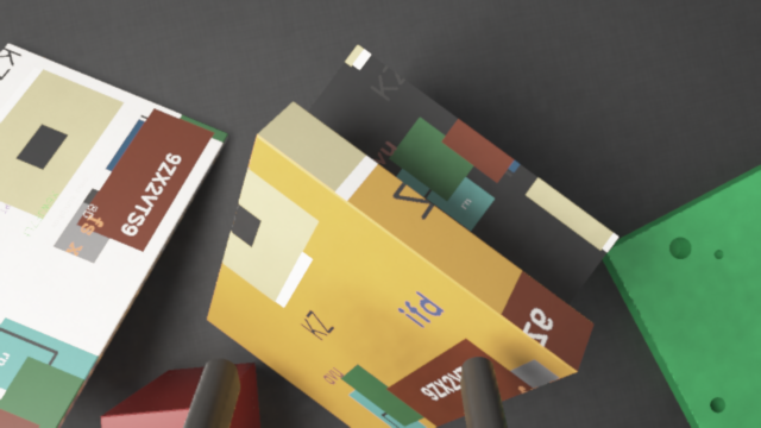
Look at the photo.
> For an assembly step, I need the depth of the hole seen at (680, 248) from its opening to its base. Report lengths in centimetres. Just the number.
1.1
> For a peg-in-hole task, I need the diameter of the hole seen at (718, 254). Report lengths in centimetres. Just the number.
0.5
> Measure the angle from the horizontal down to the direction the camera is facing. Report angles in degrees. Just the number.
89
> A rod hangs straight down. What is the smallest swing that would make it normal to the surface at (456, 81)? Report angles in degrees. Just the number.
0
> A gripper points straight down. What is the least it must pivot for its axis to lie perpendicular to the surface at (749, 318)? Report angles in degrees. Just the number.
0
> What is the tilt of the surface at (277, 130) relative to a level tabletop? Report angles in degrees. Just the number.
35
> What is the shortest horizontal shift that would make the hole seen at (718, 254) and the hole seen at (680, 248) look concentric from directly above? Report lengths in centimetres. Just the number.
2.1
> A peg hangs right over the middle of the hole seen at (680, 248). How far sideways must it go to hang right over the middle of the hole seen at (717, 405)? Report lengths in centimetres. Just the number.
8.6
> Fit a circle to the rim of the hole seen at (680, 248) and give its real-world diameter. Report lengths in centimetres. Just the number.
1.2
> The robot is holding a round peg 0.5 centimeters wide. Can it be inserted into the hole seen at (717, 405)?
Yes
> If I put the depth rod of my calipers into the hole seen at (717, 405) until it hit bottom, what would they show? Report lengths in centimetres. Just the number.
1.1
